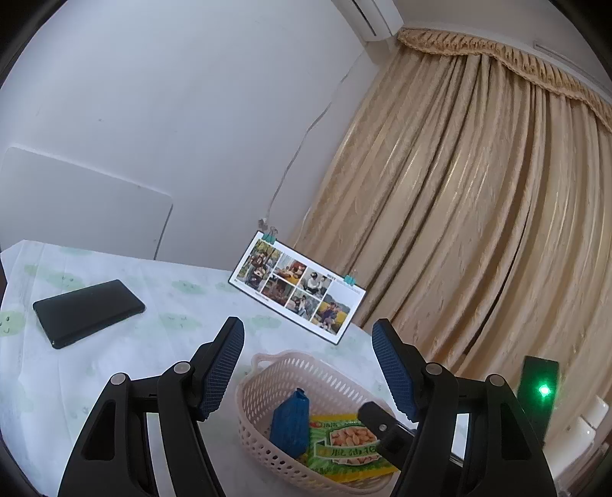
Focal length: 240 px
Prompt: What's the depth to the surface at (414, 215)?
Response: 0.934m

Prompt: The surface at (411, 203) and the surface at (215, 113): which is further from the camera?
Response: the surface at (411, 203)

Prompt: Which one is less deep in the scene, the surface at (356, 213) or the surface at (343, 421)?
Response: the surface at (343, 421)

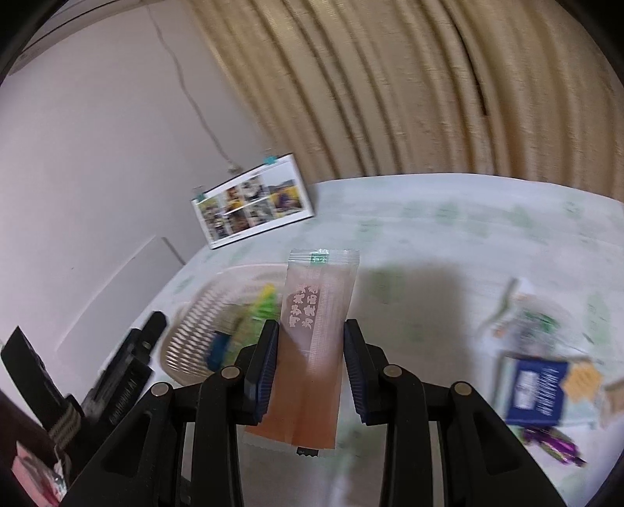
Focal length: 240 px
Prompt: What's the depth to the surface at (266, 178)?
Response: 0.481m

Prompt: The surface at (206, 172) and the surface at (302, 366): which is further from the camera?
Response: the surface at (206, 172)

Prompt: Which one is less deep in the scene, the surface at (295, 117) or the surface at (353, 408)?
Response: the surface at (353, 408)

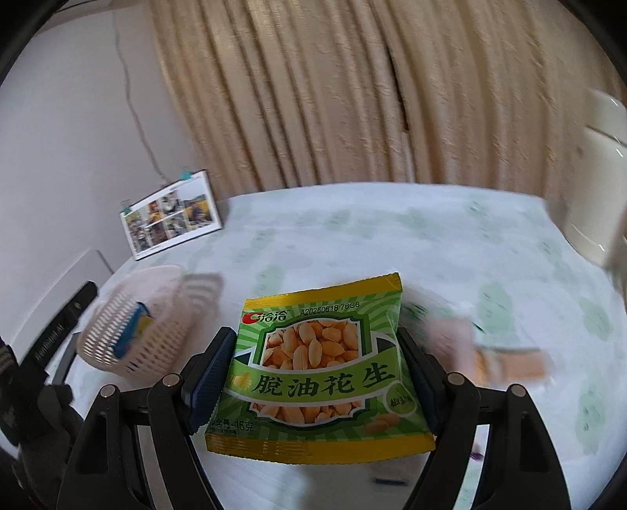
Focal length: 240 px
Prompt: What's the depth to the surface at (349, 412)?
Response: 0.069m

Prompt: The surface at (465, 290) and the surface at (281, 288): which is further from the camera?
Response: the surface at (281, 288)

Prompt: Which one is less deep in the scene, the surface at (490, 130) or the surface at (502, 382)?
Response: the surface at (502, 382)

